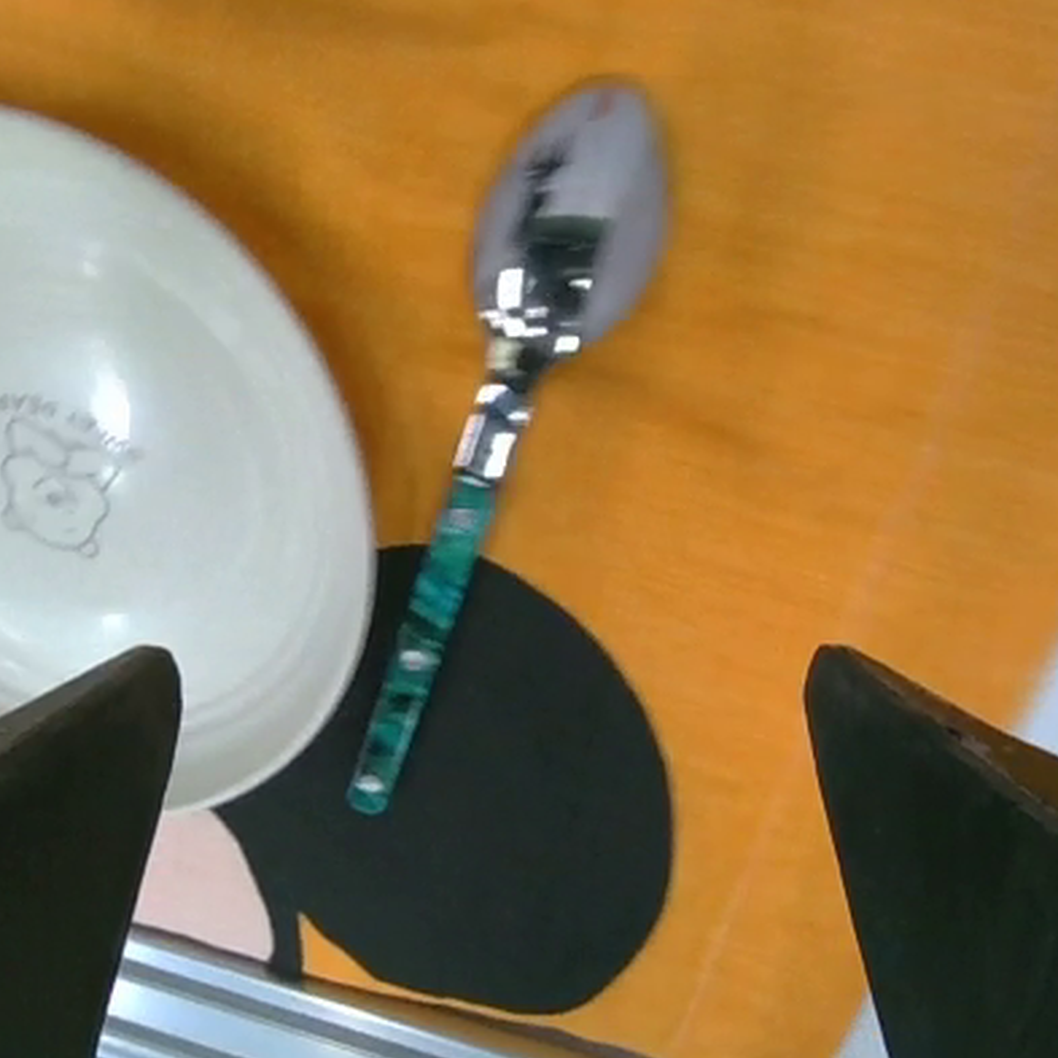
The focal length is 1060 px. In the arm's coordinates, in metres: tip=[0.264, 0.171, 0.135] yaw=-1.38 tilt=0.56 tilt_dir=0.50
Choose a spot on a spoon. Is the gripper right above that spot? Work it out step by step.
Spoon: at (491, 429)
Where the gripper would land: (588, 441)
Gap right in the picture ≈ -0.024 m
Gap up in the picture ≈ 0.003 m
Picture right, in the arm's axes = (cos(yaw), sin(yaw)) = (cos(-1.38), sin(-1.38)) = (0.190, -0.982)
Picture up, in the arm's axes = (-sin(yaw), cos(yaw)) = (0.982, 0.190)
Move = gap right · picture right + gap up · picture up = -0.024 · (0.190, -0.982) + 0.003 · (0.982, 0.190) = (-0.002, 0.024) m
New position = tip + move = (0.264, 0.171) + (-0.002, 0.024) = (0.262, 0.195) m
Distance to move = √((-0.002)² + 0.024²) = 0.024 m
Lined up (within 0.02 m)? 0.024 ≥ 0.02, so no
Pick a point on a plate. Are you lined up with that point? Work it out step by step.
Plate: at (9, 429)
Where the gripper would land: (588, 441)
Gap right in the picture ≈ -0.160 m
Gap up in the picture ≈ -0.006 m
Picture right, in the arm's axes = (cos(yaw), sin(yaw)) = (cos(-1.38), sin(-1.38)) = (0.190, -0.982)
Picture up, in the arm's axes = (-sin(yaw), cos(yaw)) = (0.982, 0.190)
Move = gap right · picture right + gap up · picture up = -0.160 · (0.190, -0.982) + (-0.006) · (0.982, 0.190) = (-0.036, 0.156) m
New position = tip + move = (0.264, 0.171) + (-0.036, 0.156) = (0.228, 0.327) m
Distance to move = √((-0.036)² + 0.156²) = 0.160 m
Lined up (within 0.02 m)? 0.160 ≥ 0.02, so no
